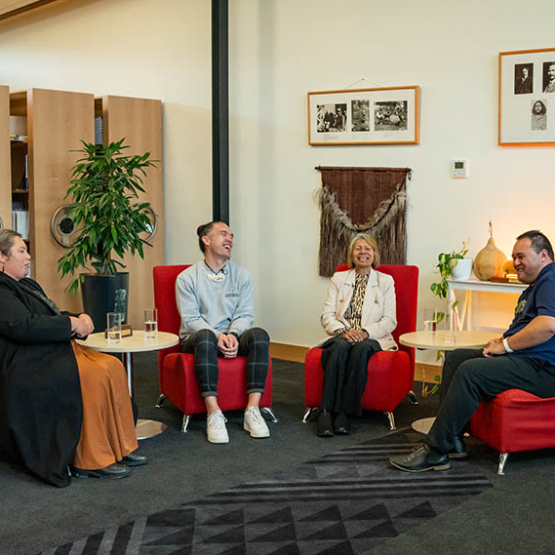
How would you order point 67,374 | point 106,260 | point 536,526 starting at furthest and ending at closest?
point 106,260 > point 67,374 > point 536,526

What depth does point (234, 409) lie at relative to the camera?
470 cm

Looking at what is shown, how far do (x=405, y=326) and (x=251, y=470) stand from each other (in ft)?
5.20

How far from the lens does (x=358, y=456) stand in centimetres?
410

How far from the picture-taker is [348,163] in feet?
20.3

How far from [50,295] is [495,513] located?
4.34 m

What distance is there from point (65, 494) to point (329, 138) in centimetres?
361

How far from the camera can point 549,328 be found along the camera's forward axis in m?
3.82

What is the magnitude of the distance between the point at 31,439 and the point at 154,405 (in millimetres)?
1428

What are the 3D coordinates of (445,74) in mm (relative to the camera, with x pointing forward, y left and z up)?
(5671, -1180, 1427)

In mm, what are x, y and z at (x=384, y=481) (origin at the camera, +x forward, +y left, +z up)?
(3735, -498, -945)

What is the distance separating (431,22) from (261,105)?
1.59 metres

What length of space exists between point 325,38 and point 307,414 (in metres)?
3.05

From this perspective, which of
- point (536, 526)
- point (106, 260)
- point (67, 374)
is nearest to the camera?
point (536, 526)

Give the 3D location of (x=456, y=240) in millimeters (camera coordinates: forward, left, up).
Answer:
(5710, -1272, 263)

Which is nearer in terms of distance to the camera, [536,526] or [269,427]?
[536,526]

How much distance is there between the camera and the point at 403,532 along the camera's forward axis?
3169 millimetres

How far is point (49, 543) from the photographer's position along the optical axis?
10.0 feet

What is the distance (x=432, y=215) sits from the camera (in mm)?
5817

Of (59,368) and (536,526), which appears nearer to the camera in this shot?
(536,526)

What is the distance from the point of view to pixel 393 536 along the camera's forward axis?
10.2 ft

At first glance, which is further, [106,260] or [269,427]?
[106,260]

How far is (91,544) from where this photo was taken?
3041 mm
